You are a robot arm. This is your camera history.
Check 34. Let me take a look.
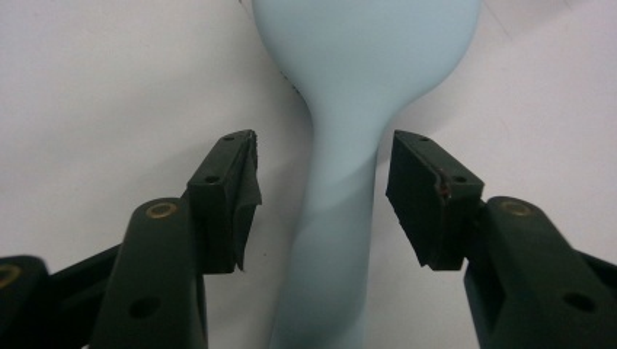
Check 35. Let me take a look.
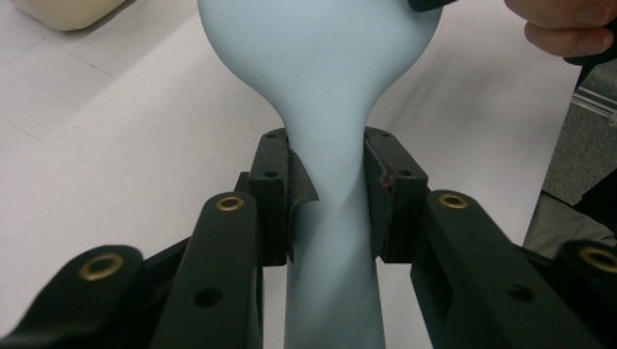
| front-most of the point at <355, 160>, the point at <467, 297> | The point at <467, 297>. |
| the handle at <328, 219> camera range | 9.0 centimetres. |
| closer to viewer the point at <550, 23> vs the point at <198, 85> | The point at <550, 23>. |
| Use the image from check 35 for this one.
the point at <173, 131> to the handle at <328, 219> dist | 14.6 centimetres. |
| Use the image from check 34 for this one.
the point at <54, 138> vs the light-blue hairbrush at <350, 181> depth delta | 3.0 centimetres. |
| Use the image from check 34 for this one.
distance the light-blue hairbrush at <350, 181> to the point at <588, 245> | 10.8 centimetres. |
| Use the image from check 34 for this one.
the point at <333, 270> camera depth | 8.8 centimetres. |
